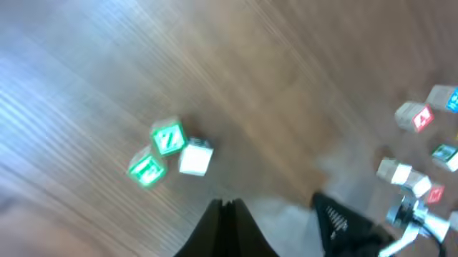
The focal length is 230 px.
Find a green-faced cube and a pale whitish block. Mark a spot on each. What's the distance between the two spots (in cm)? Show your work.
Green-faced cube: at (167, 133), depth ≈ 24.4 cm
Pale whitish block: at (196, 154), depth ≈ 25.8 cm
Difference in the image plane ≈ 3.7 cm
Depth difference = 25.8 − 24.4 = 1.4 cm
Straight-line distance = √(difference in the image plane² + depth difference²) = √(3.7² + 1.4²) = 4.0 cm
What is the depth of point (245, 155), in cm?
30.8
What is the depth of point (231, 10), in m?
0.251
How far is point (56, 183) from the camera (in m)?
0.259
